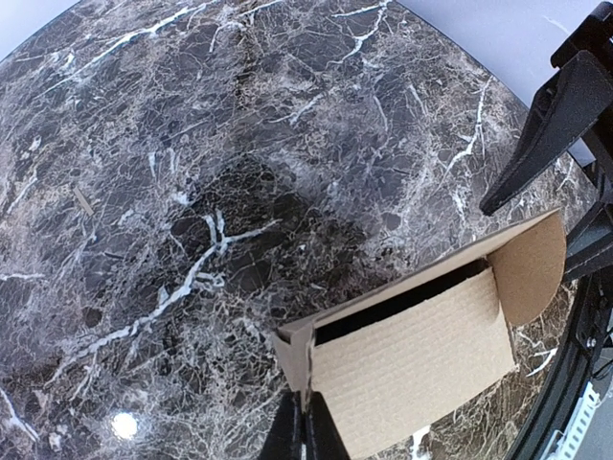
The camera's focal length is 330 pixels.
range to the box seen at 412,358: 13 cm
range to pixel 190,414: 20 cm
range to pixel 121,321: 21 cm
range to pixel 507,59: 38 cm
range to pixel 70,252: 21 cm
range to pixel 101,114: 25 cm
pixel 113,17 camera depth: 28 cm
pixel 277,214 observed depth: 25 cm
